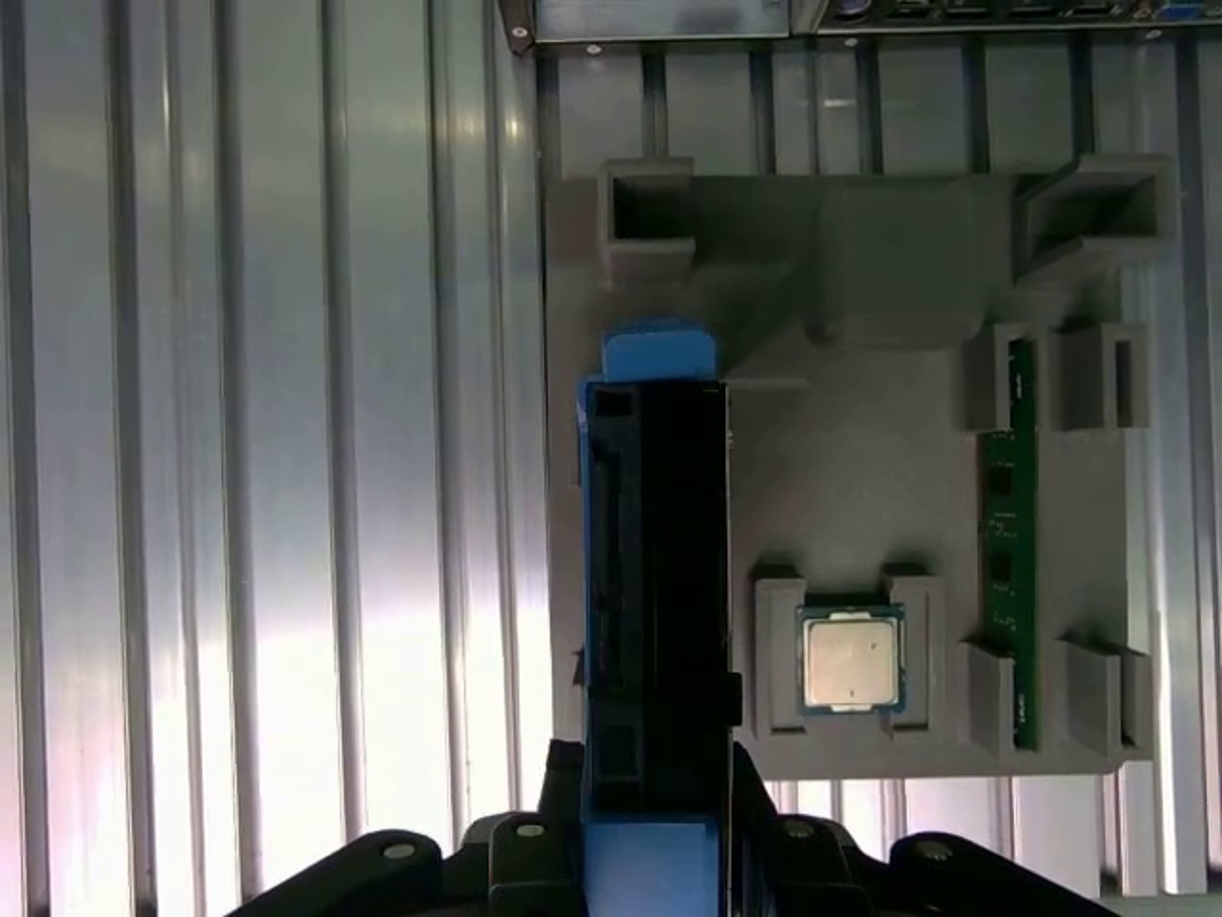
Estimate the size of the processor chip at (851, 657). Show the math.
Physical size ~ 3.5 cm
Edges: (851, 610), (851, 711)
Apparent size = 711 - 610 = 101 px
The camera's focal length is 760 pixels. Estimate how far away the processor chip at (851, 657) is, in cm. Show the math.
Distance = focal length * physical size / apparent size = 760 * 3.5 / 101 = 26.3 cm
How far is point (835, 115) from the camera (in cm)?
27.6
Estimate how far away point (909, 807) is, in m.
0.278
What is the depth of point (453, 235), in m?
0.276
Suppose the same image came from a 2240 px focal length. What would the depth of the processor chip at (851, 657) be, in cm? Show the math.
Distance = focal length * physical size / apparent size = 2240 * 3.5 / 101 = 77.6 cm
